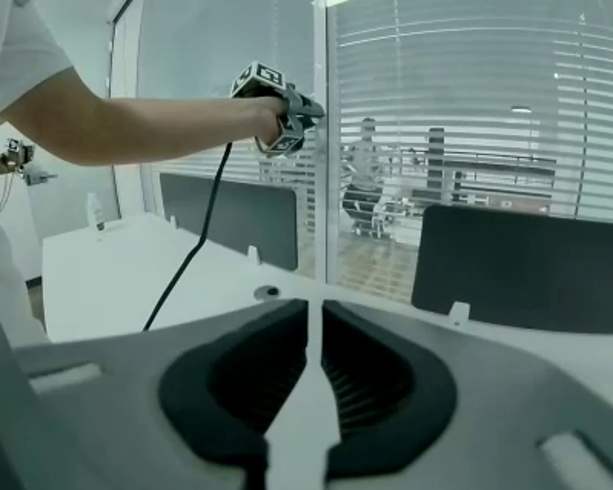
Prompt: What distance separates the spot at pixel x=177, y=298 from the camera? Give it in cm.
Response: Around 57.6 cm.

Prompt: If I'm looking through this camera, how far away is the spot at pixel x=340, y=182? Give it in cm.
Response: It's roughly 52.3 cm from the lens.

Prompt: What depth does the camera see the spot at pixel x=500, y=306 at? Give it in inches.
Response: Around 15.3 in.

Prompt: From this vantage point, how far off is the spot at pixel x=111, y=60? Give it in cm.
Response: I'd estimate 125.3 cm.

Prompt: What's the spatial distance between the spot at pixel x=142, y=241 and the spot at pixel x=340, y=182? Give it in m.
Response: Around 0.836 m.

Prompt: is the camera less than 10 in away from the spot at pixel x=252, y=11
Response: No.

